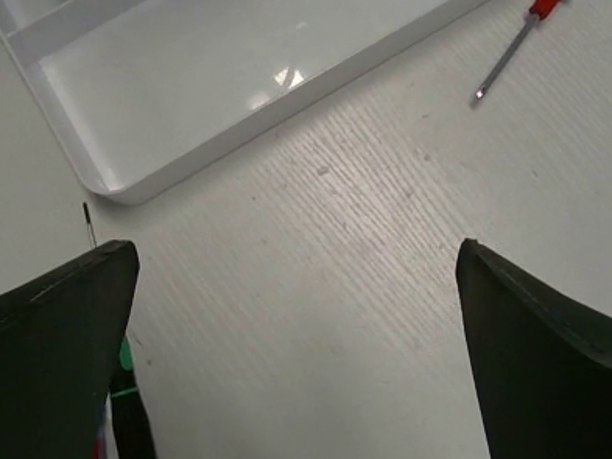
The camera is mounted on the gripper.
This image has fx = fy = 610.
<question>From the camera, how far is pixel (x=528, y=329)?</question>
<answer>Around 10.1 centimetres.</answer>
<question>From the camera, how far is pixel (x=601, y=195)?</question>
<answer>Around 31.8 centimetres.</answer>
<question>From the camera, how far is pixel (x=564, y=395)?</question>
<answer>Around 8.8 centimetres.</answer>
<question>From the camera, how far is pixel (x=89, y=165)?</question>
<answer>Around 32.3 centimetres.</answer>
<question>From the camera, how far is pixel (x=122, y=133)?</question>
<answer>Around 32.8 centimetres.</answer>
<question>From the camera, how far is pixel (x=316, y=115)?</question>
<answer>Around 32.8 centimetres.</answer>
